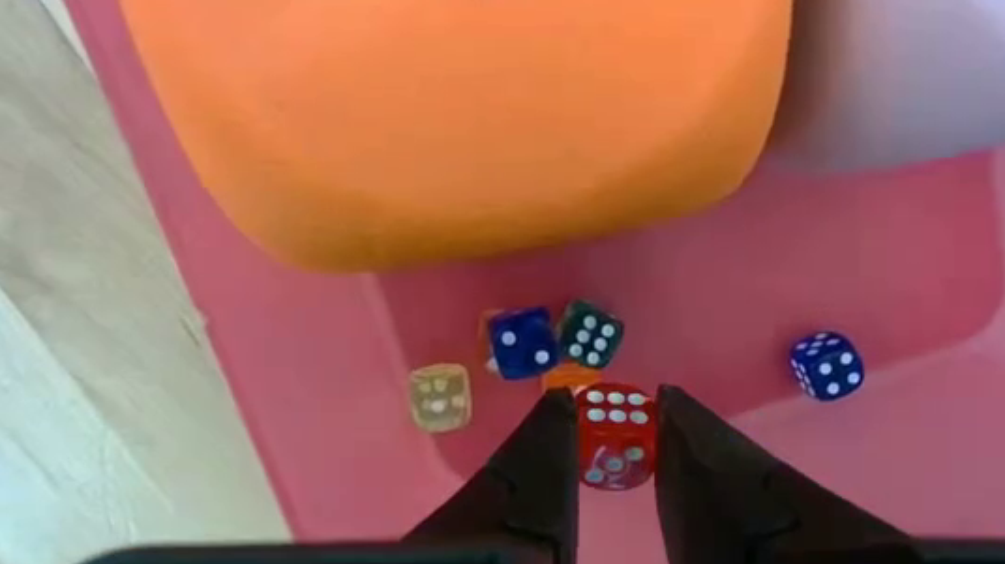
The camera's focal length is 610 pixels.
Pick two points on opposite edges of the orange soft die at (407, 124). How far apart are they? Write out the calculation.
Real size ≈ 7.4 cm
Endpoints: (171, 124), (771, 124)
Size in pixels = 771 − 171 = 600 px
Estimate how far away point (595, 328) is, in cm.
14.9
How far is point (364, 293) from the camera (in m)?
0.15
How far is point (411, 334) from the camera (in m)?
0.15
